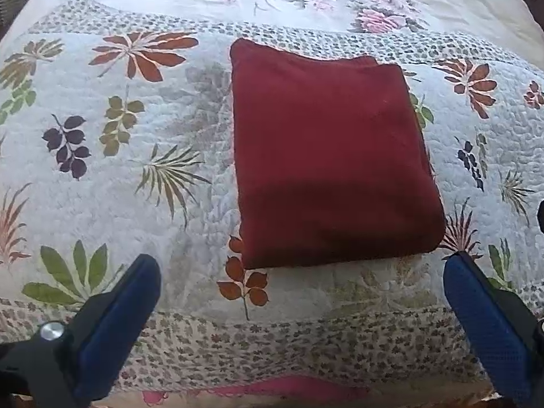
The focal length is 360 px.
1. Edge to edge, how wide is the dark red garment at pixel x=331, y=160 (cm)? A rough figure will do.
28
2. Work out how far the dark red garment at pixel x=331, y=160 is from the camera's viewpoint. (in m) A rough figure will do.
0.47
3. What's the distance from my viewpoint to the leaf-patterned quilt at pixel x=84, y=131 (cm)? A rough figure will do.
42
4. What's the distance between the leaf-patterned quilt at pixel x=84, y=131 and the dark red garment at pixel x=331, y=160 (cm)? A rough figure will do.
34
